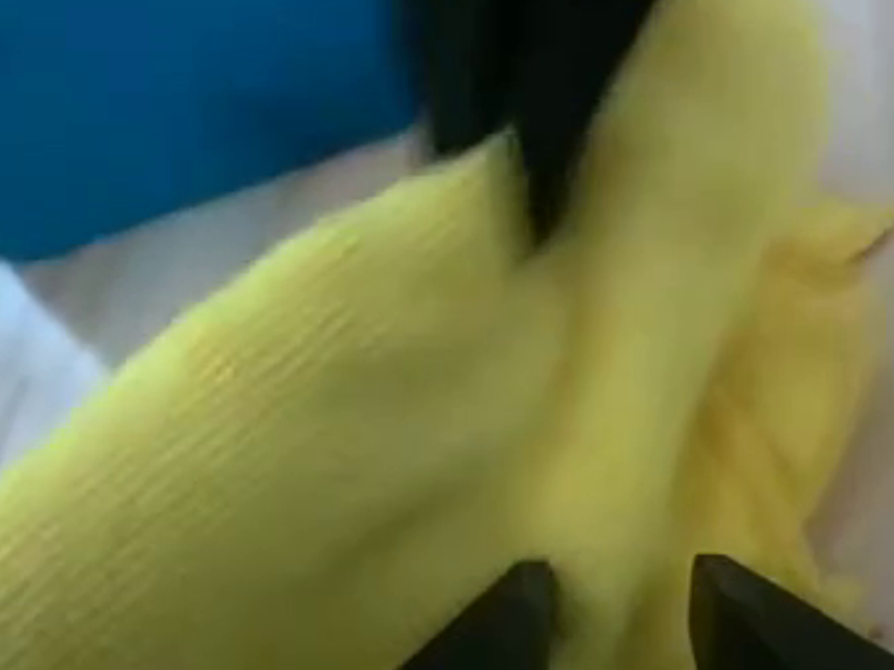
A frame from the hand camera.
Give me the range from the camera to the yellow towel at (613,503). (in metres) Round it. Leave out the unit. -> 0.11
